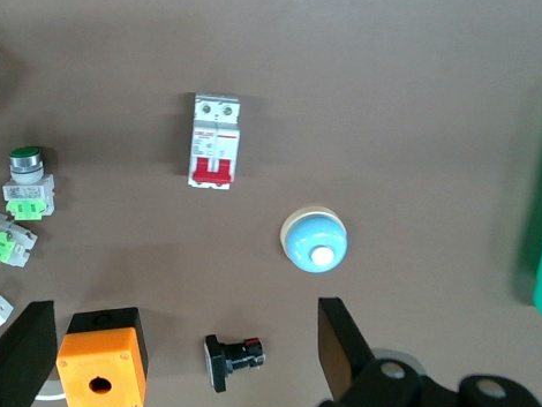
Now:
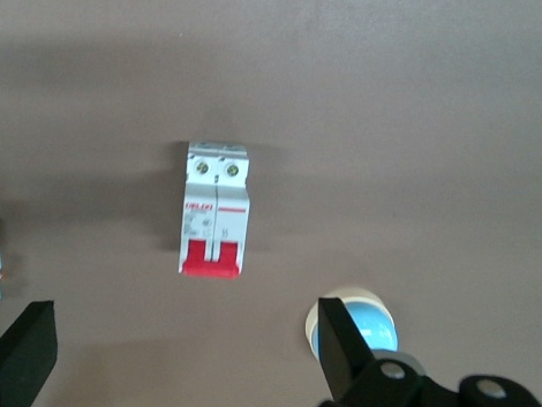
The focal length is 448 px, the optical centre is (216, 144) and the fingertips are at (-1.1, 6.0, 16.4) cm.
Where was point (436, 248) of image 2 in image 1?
[378, 176]
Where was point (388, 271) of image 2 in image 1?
[342, 193]
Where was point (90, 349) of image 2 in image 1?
[118, 249]
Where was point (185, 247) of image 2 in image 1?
[194, 162]
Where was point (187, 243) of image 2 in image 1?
[195, 160]
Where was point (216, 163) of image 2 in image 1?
[216, 105]
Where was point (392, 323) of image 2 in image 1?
[344, 231]
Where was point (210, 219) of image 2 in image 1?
[211, 143]
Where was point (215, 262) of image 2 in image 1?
[214, 172]
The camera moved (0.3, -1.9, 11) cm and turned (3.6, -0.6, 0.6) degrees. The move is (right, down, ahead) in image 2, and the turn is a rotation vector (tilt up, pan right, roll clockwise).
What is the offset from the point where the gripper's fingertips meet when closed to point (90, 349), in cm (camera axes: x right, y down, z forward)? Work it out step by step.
Same point in image 1: (118, 249)
Lens distortion: small
Corrected for the turn = (118, 249) rotated by (-3.6, 0.6, -0.6) degrees = (123, 280)
Parallax in y = 280 − 349 = -69 px
Pixels from centre = 280 − 144 = 136 px
Depth = (focal length × move down − pixels from centre × move ahead) / parallax = (448 × (-1.9) − 136 × 11) / (-69) = (-851.2 − 1496) / (-69) = -2347.2 / (-69) = 34.0 cm
Right of the camera ≈ -9.6 cm
Down from the camera ≈ 15.8 cm
Offset = (right, down, depth) − fingertips = (-9.6, 15.8, 34.0) − (-1.1, 6.0, 16.4) = (-8.5, 9.8, 17.6) cm
Between the fingers? no
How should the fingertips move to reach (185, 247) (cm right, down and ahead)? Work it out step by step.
Same point in image 1: (194, 162)
Lens distortion: small
Corrected for the turn = (194, 162) rotated by (-3.6, 0.6, -0.6) degrees = (199, 190)
Parallax in y = 190 − 247 = -57 px
Pixels from centre = 190 − 144 = 46 px
Depth = (focal length × move down − pixels from centre × move ahead) / parallax = (448 × (-1.9) − 46 × 11) / (-57) = (-851.2 − 506) / (-57) = -1357.2 / (-57) = 23.8 cm
Right of the camera = (x − centre x) × depth / focal length = (185 − 216) × 23.8 / 448 = -1.6 cm
Down from the camera = (y − centre y) × depth / focal length = (247 − 144) × 23.8 / 448 = 5.5 cm
Offset = (right, down, depth) − fingertips = (-1.6, 5.5, 23.8) − (-1.1, 6.0, 16.4) = (-0.5, -0.5, 7.4) cm
Between the fingers? no
